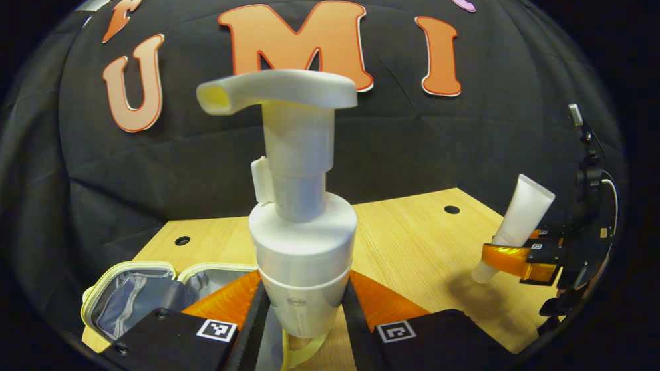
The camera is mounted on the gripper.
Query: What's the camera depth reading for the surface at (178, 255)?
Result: approx. 47.2 cm
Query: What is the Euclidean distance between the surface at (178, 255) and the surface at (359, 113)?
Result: approx. 69.5 cm
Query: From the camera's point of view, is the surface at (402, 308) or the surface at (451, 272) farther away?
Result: the surface at (451, 272)
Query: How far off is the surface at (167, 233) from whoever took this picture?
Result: approx. 56.4 cm
